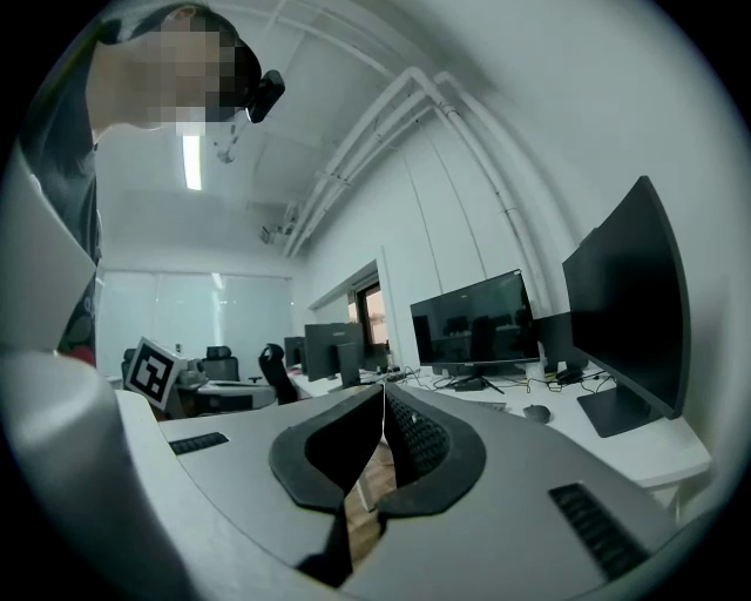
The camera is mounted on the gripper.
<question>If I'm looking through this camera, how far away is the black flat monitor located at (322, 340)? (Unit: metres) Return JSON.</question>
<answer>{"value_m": 1.033}</answer>
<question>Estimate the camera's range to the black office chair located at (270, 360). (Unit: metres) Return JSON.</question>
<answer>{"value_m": 1.370}</answer>
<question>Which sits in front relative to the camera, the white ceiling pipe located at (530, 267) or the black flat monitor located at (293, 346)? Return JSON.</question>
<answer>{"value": "white ceiling pipe"}</answer>
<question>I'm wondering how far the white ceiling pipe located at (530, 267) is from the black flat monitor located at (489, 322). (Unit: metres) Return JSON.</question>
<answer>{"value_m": 0.348}</answer>
